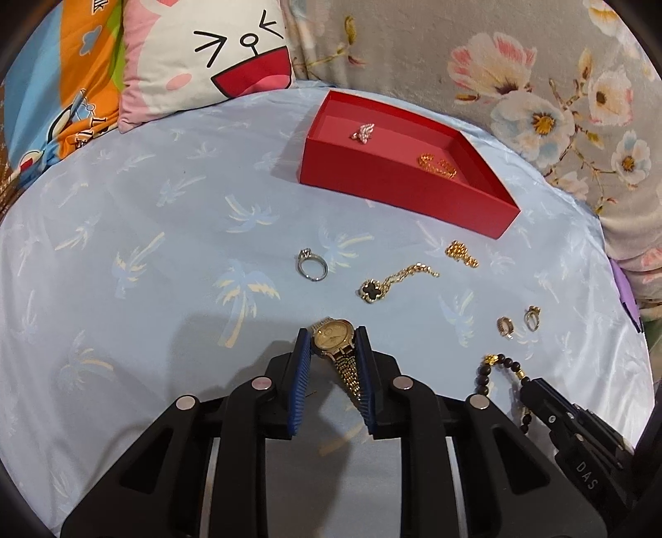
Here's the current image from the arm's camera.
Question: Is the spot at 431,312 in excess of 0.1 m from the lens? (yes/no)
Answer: yes

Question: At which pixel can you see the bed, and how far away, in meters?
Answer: 123,231, 0.155 m

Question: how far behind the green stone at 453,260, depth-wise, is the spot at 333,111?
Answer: I can't find the green stone in this picture.

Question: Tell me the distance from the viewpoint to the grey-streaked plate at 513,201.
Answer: No grey-streaked plate in view, so I can't say.

